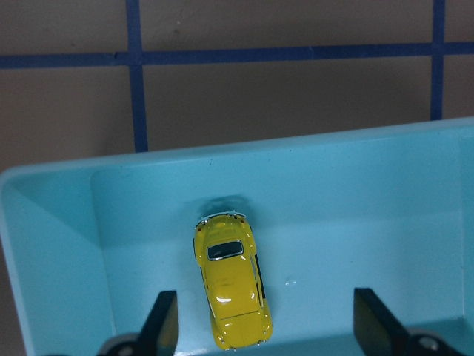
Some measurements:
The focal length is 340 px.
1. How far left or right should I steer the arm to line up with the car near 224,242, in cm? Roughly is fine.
2 left
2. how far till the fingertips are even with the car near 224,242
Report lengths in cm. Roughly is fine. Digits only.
9
